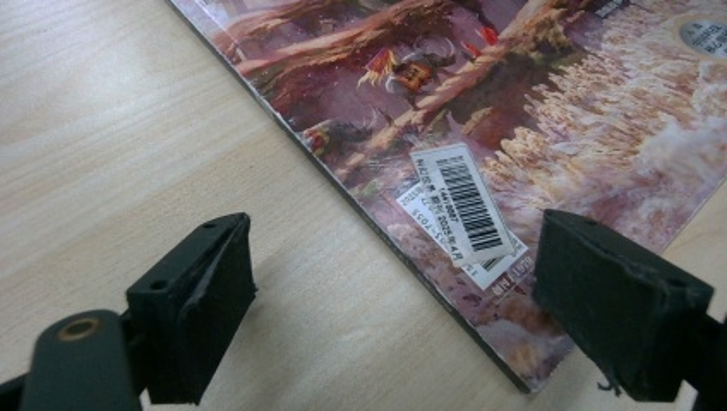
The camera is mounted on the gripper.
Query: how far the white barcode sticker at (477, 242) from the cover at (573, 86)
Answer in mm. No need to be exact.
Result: 78
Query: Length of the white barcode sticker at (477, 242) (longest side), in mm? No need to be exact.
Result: 39
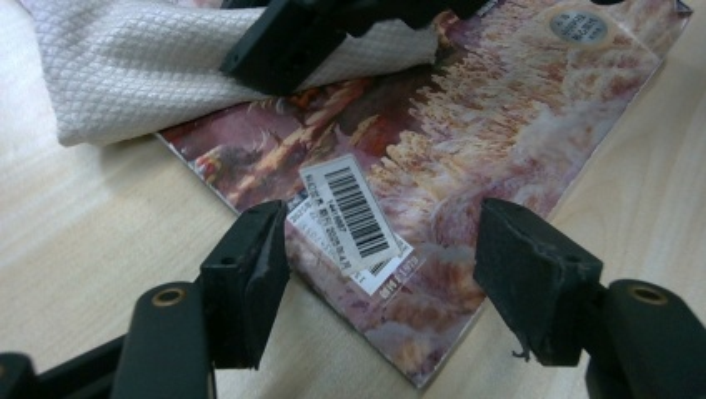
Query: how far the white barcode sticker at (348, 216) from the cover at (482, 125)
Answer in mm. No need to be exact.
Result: 62
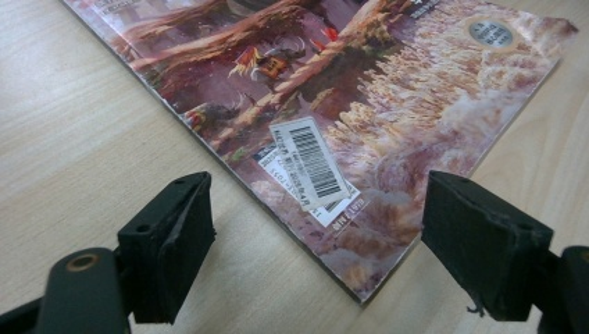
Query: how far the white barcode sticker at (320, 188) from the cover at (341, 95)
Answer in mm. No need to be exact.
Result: 49
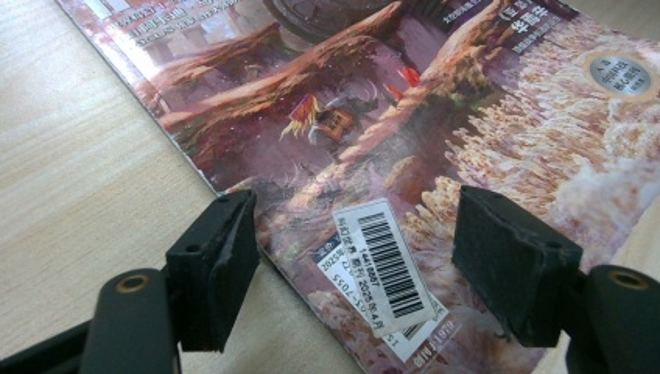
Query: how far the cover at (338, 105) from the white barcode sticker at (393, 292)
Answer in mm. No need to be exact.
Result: 74
